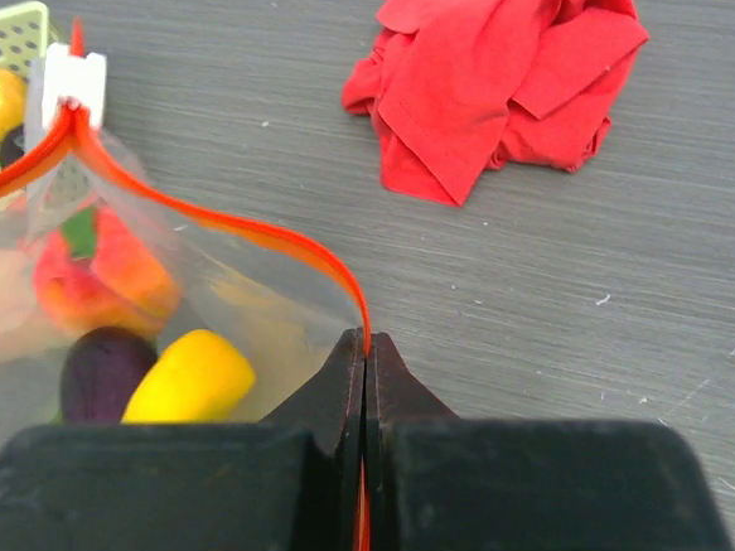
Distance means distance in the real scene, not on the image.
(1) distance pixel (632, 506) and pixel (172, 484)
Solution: 3 cm or so.
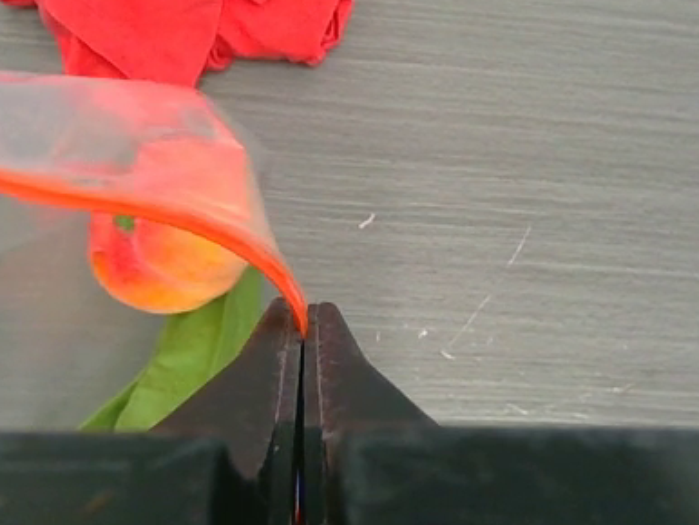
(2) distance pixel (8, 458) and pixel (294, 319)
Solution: 10 cm or so.
